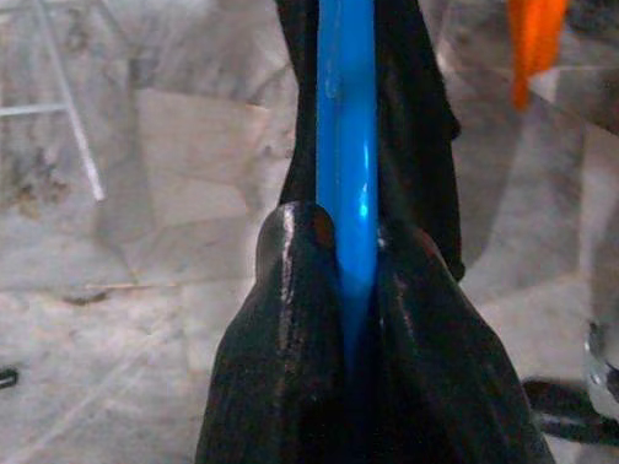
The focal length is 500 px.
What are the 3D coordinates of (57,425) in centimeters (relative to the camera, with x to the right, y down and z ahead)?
(-37.6, 28.8, 75.3)

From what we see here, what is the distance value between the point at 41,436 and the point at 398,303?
846 millimetres

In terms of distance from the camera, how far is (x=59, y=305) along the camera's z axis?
33.41 inches

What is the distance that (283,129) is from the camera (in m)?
0.988

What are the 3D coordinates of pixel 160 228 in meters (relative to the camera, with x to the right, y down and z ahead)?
(-0.270, -0.006, 0.902)

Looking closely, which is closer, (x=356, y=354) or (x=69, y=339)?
(x=356, y=354)

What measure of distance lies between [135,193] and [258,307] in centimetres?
94.1

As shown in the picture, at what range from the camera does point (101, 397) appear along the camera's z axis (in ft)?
2.517

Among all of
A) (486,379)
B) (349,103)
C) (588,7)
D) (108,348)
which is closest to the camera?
(486,379)

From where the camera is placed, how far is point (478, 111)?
968 millimetres

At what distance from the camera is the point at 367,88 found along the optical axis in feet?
0.285

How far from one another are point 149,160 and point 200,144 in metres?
0.106

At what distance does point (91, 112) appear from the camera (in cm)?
106.7

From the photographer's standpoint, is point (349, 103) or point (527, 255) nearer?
point (349, 103)

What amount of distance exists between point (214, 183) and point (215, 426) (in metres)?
0.904

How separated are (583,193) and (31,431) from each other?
0.973 metres

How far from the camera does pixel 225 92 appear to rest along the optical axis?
1056mm

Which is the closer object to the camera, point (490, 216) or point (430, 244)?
point (430, 244)

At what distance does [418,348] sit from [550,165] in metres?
0.945

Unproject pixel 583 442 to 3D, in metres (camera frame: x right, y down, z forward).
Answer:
(0.357, 0.273, 0.659)

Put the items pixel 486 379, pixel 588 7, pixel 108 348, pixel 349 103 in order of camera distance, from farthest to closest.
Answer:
pixel 588 7, pixel 108 348, pixel 349 103, pixel 486 379

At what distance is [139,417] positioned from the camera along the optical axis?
2.451ft

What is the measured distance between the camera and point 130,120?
1.042m
